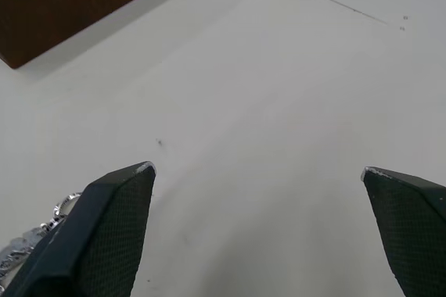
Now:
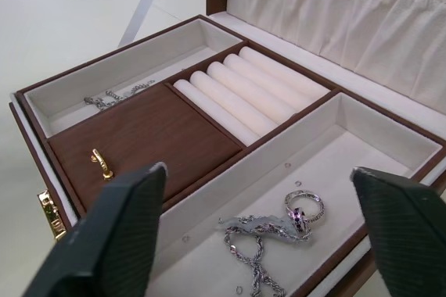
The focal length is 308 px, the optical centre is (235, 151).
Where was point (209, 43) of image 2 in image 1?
out of view
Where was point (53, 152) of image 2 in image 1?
out of view
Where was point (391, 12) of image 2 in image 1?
out of view
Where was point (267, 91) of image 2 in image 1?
out of view
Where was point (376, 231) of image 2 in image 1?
on the gripper
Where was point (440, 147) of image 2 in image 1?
out of view
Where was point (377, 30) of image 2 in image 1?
out of view
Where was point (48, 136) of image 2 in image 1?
out of view
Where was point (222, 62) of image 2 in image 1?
out of view
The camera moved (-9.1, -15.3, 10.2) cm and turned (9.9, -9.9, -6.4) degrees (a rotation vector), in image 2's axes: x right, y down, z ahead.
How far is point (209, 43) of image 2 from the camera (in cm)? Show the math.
In image 1: out of view, so can't triangulate
Depth by eye ≈ 27.0 cm
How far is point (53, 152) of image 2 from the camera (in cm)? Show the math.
In image 1: out of view, so can't triangulate
Depth by eye ≈ 16.5 cm
